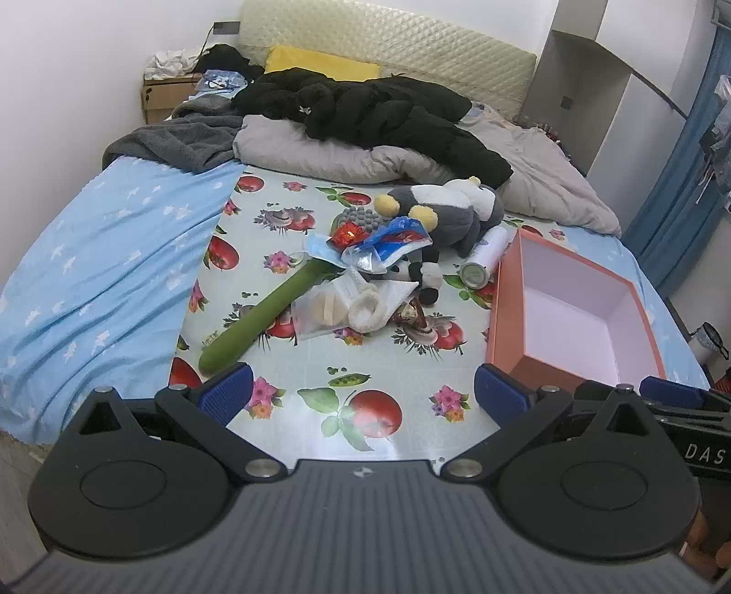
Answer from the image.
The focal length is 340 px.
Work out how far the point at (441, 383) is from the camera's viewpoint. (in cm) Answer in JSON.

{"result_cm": 47.0}

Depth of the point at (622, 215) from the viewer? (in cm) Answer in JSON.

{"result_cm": 203.1}

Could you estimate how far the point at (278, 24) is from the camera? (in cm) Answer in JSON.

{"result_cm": 150.5}

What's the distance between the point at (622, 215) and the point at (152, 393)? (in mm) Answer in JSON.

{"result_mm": 2881}

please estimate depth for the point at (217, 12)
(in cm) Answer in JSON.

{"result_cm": 143.5}

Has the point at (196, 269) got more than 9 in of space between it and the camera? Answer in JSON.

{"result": true}

